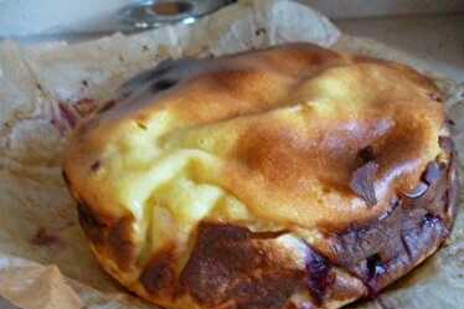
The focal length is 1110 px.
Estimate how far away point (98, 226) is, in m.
0.595
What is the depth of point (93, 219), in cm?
59.7
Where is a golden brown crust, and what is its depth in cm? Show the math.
Pixel: (269, 179)
Endpoints: (76, 197), (452, 164)
Size in the image = sqrt((452 - 76)**2 + (197 - 164)**2) = 377 px
Physical size ~ 20.0 cm
Depth = focal length * physical size / size in the image = 1110 * 20.0 / 377 = 58.9 cm
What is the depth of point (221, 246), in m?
0.568
